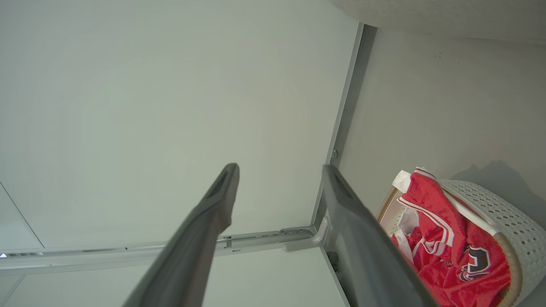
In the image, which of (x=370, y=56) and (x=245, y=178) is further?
(x=245, y=178)

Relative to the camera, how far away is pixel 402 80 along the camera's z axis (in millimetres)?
580

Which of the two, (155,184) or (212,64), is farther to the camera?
(155,184)

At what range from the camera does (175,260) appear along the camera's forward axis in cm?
6.3

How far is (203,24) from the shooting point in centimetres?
57.1

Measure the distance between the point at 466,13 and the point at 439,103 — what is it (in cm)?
33.3

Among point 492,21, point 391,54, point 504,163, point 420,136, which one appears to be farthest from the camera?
point 391,54

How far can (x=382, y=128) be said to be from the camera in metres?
0.67

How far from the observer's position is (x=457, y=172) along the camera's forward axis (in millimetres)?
441

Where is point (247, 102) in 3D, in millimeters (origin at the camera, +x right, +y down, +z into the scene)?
(-89, -225, 707)

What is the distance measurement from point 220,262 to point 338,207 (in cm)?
89.7

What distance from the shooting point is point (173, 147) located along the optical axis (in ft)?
2.42

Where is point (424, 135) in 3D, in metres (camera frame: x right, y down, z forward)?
(0.384, -0.084, 0.520)

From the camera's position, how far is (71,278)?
2.466 ft

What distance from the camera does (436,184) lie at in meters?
0.29

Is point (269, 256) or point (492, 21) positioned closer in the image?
point (492, 21)

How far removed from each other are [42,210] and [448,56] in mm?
1365

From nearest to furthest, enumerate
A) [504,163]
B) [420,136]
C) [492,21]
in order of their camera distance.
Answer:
[492,21], [504,163], [420,136]

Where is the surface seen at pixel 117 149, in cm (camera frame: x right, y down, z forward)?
(-53.6, -6.4, 69.7)

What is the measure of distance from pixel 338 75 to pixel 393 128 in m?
0.25

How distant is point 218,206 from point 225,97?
26.24 inches

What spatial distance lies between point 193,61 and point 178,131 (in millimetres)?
237

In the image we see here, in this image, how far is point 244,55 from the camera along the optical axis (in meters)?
0.63
